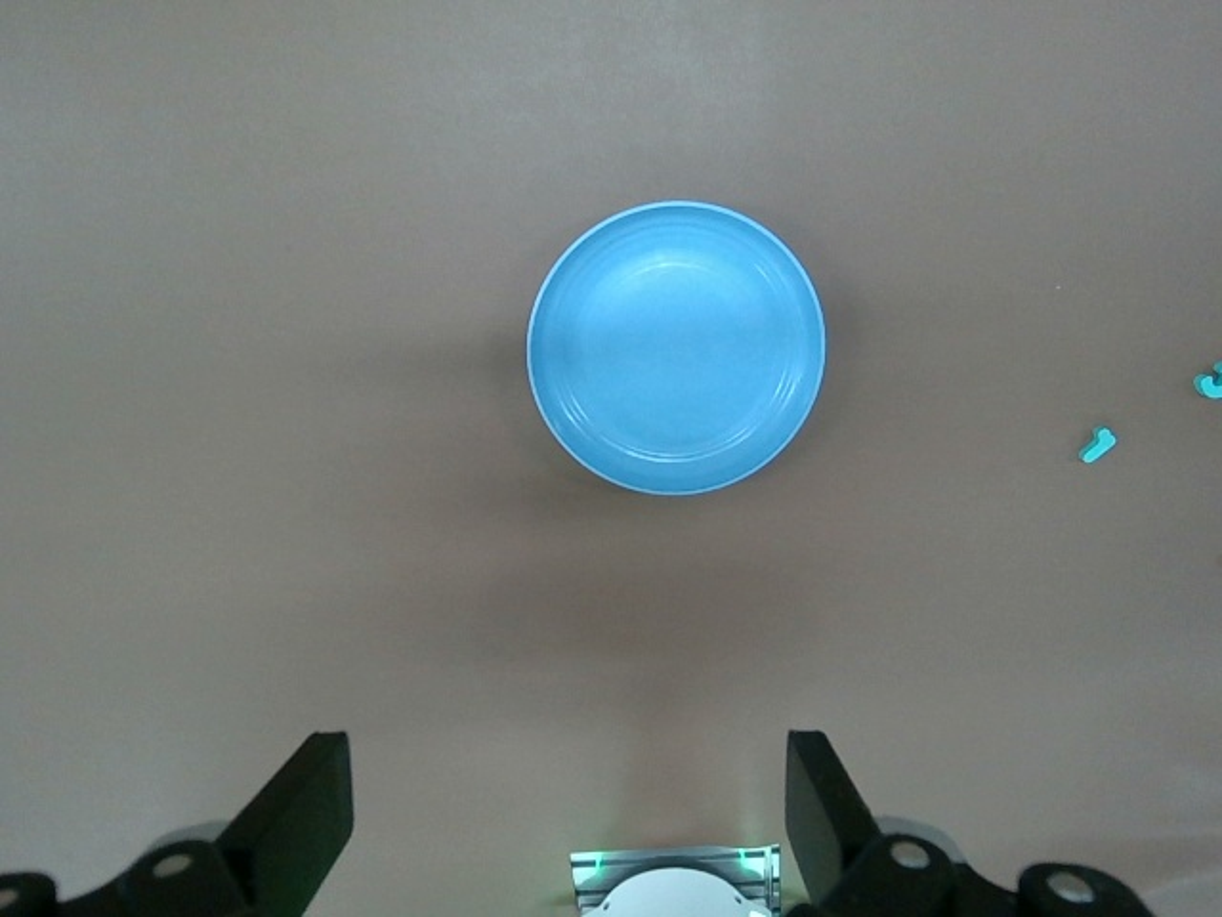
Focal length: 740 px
5 inches of clearance, enough for the blue plate? (yes/no)
no
